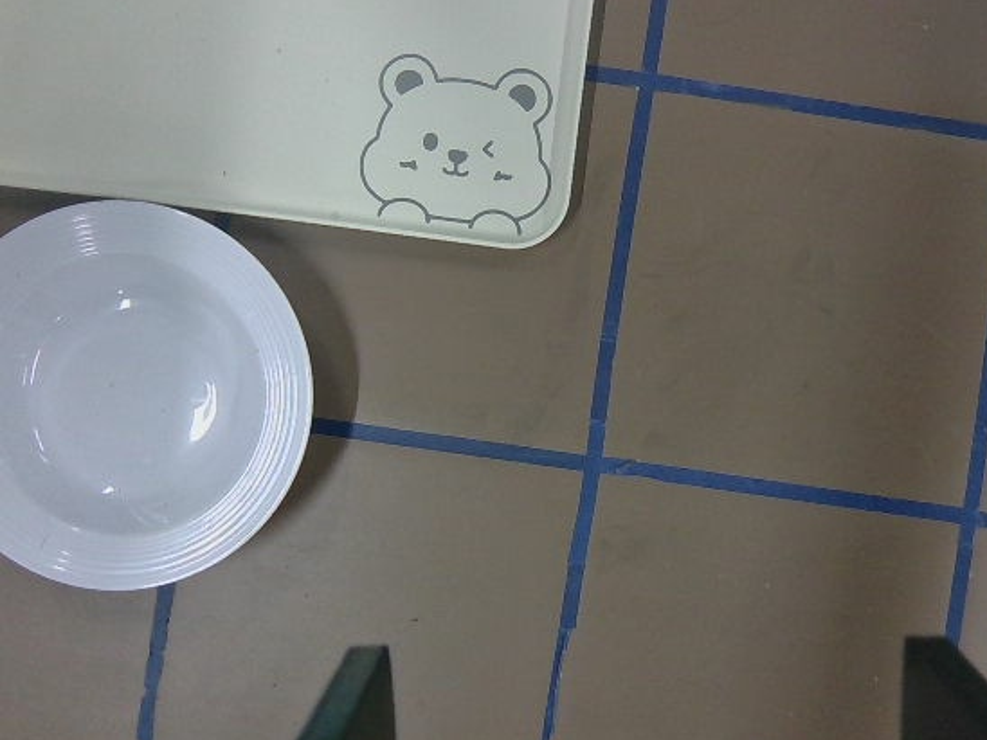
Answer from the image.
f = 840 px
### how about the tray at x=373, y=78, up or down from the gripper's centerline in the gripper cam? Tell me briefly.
Nudge it up.

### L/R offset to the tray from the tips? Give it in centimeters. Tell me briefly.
About 13.8 cm left, I think.

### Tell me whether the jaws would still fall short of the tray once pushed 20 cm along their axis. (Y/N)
Y

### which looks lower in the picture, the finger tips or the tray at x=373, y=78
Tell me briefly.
The finger tips are lower in the picture.

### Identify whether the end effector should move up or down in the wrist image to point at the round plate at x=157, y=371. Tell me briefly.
The answer is up.

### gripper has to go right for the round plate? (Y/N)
N

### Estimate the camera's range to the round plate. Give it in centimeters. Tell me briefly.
Its depth is about 50.4 cm.

